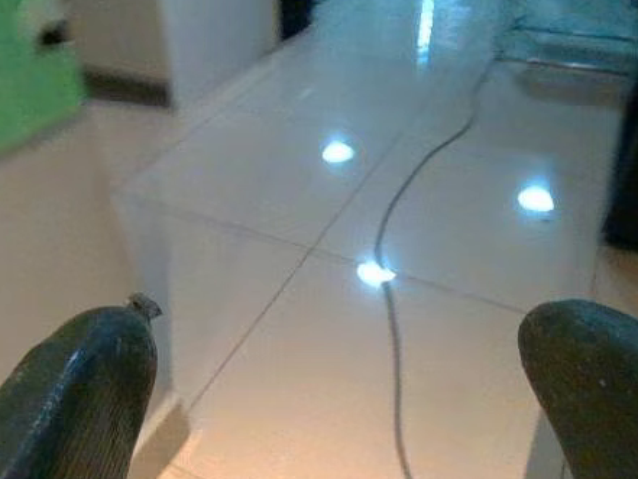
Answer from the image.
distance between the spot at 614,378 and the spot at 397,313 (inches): 40.3
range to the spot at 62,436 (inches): 2.5
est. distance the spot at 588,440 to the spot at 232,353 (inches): 37.7
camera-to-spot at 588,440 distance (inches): 3.3
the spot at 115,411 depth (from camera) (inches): 3.1
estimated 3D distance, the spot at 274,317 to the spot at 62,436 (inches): 40.1
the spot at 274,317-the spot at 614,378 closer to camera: spot at 614,378
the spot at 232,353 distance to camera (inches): 39.7
